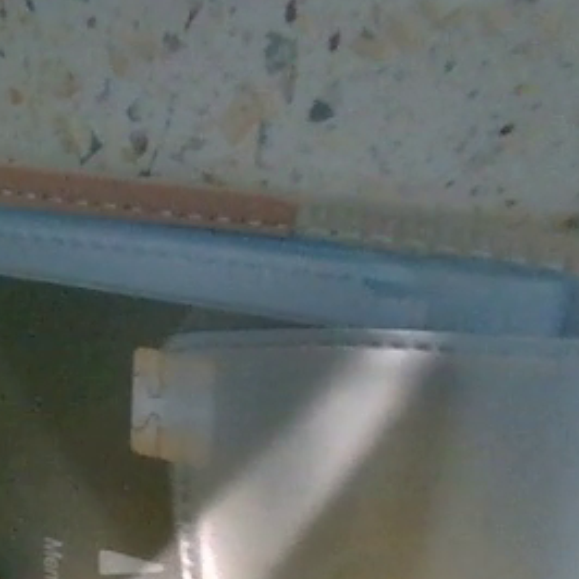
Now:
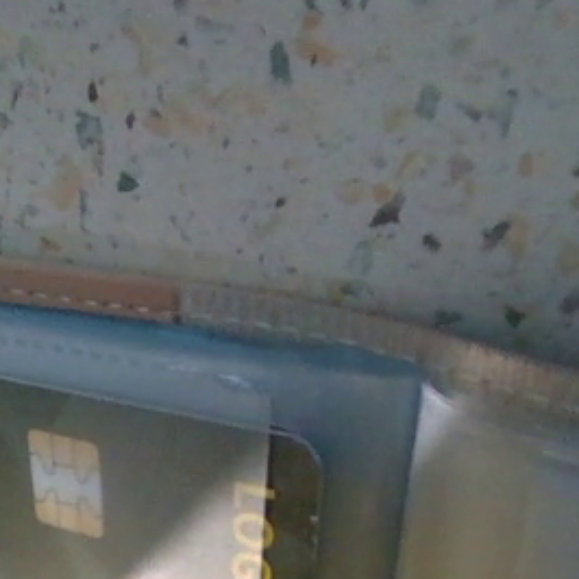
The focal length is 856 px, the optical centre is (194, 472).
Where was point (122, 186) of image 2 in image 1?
[315, 114]
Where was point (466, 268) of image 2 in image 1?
out of view
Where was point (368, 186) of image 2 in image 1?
out of view
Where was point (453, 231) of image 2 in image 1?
out of view
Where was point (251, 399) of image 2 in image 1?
moved
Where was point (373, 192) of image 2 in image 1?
out of view
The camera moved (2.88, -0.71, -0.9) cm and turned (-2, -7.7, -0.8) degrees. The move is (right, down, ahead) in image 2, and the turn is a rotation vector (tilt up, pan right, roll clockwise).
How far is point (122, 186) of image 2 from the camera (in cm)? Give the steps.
Same point in image 1: (315, 114)
Lens distortion: small
With the camera's turn undone = (315, 114) rotated by (2, 7.7, 0.8) degrees = (444, 70)
Shift in x = 444 - 122 = 322 px
Pixels from centre = 444 - 194 = 250 px
Depth = (focal length · move right - pixels from centre · move ahead) / shift = (856 · 2.88 - 250 · (-0.9)) / 322 = (2465.28 - (-225)) / 322 = 2690.28 / 322 = 8.4 cm
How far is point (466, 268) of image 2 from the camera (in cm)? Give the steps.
Same point in image 1: out of view, so can't triangulate
Depth ≈ 7.0 cm
